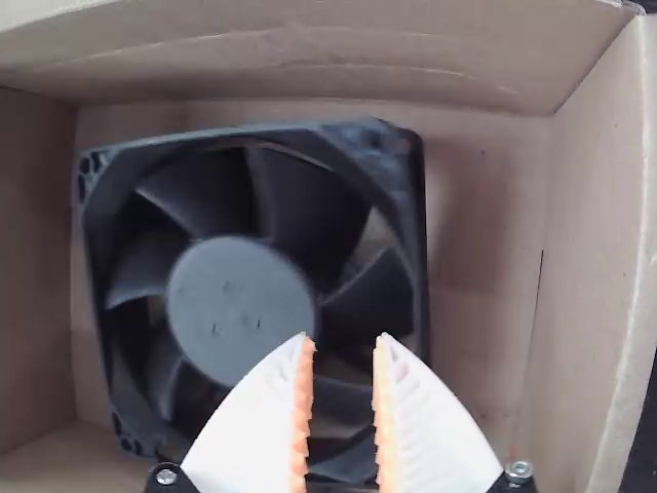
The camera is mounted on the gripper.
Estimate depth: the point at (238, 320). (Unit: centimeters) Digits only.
13.5
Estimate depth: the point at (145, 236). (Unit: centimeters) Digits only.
15.0
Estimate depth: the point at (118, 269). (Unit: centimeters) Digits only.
15.0
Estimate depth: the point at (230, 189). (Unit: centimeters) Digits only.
14.0
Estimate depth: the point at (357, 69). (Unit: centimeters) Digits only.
12.7
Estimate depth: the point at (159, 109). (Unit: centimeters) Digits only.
17.8
